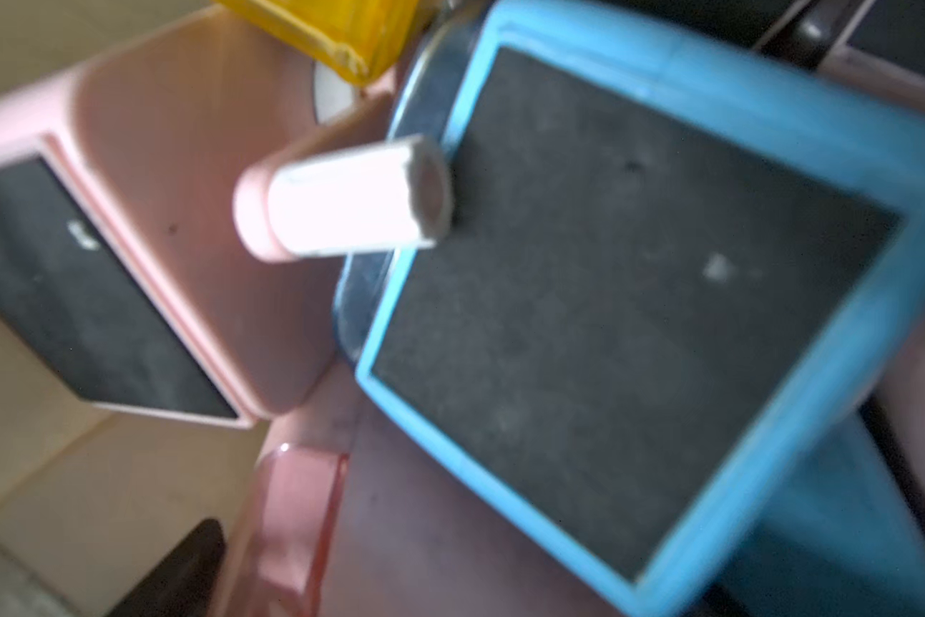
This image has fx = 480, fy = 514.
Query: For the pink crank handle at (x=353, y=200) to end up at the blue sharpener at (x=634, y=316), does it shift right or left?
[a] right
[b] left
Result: [a] right
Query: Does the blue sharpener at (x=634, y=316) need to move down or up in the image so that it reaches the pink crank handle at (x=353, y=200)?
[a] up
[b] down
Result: [a] up
